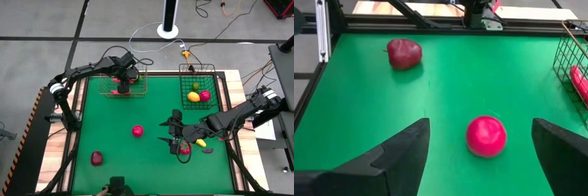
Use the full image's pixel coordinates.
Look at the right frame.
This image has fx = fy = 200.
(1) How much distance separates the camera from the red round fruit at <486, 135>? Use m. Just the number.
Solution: 0.326
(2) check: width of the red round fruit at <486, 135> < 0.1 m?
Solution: yes
